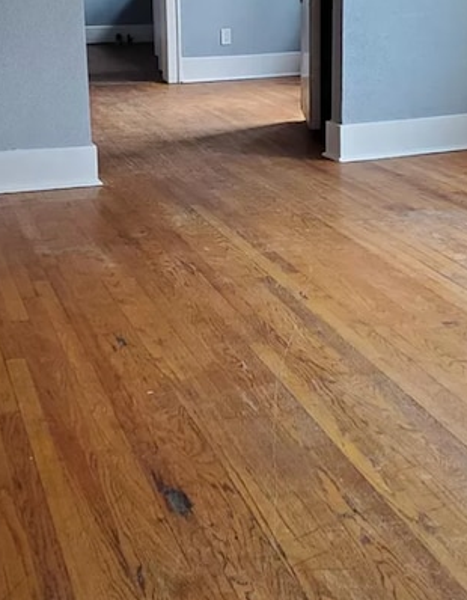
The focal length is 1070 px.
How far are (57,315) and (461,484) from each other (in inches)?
60.1

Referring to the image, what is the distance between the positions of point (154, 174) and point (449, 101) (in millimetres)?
1640

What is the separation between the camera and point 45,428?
2.67 metres

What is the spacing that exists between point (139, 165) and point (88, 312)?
217 cm

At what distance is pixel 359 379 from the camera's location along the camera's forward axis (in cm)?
290

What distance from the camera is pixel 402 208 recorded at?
181 inches

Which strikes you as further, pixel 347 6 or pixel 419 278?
pixel 347 6

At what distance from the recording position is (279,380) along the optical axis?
2905 mm

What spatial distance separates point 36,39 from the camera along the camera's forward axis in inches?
190

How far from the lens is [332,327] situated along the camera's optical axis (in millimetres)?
3270

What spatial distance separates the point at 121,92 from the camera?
25.7 feet

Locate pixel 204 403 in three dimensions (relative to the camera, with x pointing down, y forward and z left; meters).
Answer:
(0.26, 2.78, 0.07)

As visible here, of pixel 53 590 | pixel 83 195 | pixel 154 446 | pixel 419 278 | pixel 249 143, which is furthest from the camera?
pixel 249 143

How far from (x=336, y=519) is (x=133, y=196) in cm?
284

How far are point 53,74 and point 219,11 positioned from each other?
139 inches

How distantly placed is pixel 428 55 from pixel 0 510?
392 centimetres

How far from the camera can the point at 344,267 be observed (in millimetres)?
3830

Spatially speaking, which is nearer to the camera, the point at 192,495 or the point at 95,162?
the point at 192,495

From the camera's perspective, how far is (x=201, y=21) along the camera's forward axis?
8117mm

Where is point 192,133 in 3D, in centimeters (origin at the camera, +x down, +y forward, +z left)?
(-98, 626, 24)

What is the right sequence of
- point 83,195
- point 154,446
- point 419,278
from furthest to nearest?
point 83,195, point 419,278, point 154,446

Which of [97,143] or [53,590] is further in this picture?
[97,143]

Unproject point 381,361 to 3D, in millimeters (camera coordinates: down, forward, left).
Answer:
(169, 3020, -417)
